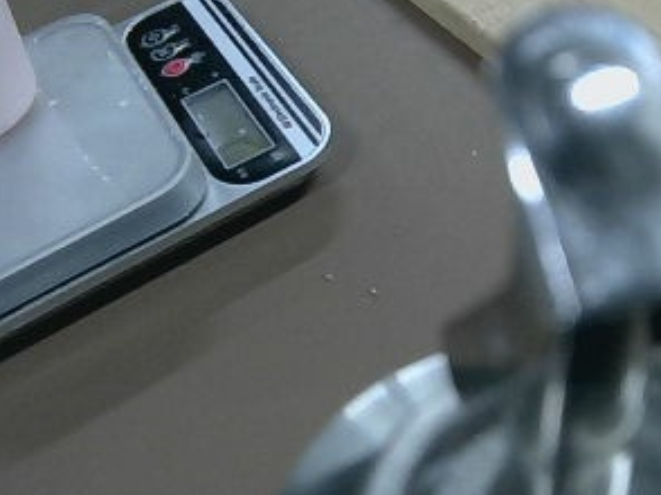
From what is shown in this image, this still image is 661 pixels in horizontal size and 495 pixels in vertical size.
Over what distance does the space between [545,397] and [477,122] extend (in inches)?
12.49

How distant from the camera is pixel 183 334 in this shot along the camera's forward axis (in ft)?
1.27

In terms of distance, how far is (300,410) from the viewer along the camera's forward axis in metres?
0.35

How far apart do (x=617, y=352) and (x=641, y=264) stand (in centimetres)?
1.1

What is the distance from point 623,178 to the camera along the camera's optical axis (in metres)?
0.10

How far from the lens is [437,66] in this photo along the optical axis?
1.487 ft

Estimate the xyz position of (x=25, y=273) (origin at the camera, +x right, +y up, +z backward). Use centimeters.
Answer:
(-10.7, -0.9, -37.9)

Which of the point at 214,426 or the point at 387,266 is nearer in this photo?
the point at 214,426

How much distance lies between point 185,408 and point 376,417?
20.9 centimetres

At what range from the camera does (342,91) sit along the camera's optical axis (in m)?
0.46

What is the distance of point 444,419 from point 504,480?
0.01 metres

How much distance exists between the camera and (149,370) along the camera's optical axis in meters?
0.38

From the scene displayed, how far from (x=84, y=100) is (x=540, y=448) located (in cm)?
34.8

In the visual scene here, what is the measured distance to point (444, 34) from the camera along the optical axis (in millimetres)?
466

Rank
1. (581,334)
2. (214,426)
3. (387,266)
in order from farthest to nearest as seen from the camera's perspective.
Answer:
(387,266)
(214,426)
(581,334)

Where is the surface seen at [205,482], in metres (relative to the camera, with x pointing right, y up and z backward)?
(-0.040, -0.076, -0.344)

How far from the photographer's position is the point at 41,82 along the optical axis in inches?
17.79

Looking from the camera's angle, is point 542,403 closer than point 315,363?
Yes

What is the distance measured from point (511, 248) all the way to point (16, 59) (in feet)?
0.68

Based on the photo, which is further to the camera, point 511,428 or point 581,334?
point 511,428

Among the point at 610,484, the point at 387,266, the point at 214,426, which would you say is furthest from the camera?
the point at 387,266

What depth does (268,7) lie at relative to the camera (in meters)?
0.52

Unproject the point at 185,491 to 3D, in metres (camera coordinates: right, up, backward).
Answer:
(-0.046, -0.079, -0.343)
